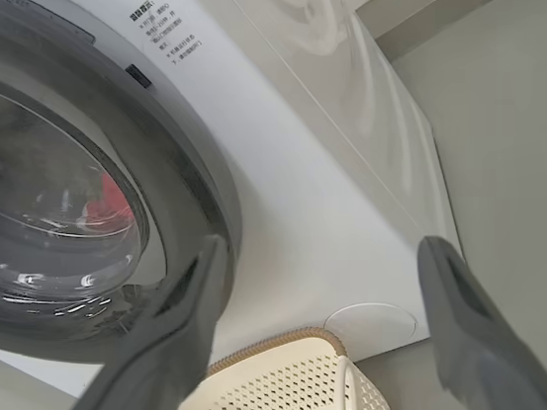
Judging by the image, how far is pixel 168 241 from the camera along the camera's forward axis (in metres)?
0.43

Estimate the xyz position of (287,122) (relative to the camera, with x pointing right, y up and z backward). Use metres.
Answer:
(0.012, 0.066, -0.381)

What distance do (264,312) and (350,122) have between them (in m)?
0.24

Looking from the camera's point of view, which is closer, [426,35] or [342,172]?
[342,172]

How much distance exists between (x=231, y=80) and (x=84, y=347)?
390 millimetres

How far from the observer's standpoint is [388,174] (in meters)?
0.49

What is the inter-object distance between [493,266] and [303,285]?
0.808ft

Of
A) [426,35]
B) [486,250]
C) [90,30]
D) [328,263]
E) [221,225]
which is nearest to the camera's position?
[90,30]

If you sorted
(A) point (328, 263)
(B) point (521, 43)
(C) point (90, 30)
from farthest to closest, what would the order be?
(B) point (521, 43) > (A) point (328, 263) > (C) point (90, 30)

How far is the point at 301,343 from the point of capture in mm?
567

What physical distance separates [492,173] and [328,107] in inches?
14.34

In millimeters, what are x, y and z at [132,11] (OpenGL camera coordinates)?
(-97, 134, -332)

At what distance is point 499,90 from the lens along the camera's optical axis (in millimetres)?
770

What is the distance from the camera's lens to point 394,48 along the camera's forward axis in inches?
41.16

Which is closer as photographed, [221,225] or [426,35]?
[221,225]

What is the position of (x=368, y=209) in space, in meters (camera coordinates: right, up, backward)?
(0.087, -0.005, -0.435)

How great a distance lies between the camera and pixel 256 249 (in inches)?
19.36

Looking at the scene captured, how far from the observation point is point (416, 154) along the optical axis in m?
0.63

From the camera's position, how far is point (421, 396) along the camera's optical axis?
0.55 m

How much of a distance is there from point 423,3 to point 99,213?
31.32 inches

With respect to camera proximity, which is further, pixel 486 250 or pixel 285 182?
pixel 486 250

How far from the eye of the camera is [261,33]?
1.263 ft

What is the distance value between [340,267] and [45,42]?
33.0 centimetres
